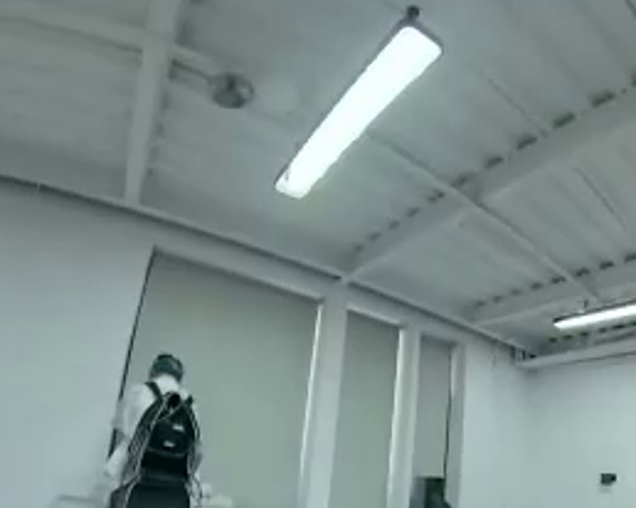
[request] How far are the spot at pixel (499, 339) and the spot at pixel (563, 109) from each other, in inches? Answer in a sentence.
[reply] The direct distance between the spot at pixel (499, 339) and the spot at pixel (563, 109) works out to 135.6 in.
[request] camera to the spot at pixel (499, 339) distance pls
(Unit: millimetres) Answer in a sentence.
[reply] Seen from the camera, the spot at pixel (499, 339) lies at a depth of 4488 mm.
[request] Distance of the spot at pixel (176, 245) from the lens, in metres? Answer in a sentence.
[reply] Looking through the camera, the spot at pixel (176, 245) is about 3.138 m away.
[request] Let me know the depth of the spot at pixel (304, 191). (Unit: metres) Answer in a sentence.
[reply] From the lens, the spot at pixel (304, 191) is about 2.242 m away.
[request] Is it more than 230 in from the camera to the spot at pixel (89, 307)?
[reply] No.
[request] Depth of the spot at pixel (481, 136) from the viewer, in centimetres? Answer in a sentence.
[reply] Seen from the camera, the spot at pixel (481, 136) lies at a depth of 214.9 cm.
